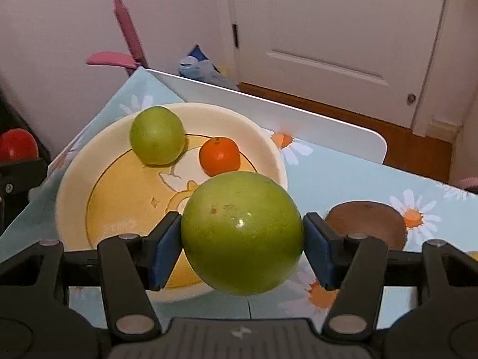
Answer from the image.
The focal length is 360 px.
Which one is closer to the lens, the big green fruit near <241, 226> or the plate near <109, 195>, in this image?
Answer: The big green fruit.
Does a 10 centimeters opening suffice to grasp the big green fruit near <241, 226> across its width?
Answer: Yes.
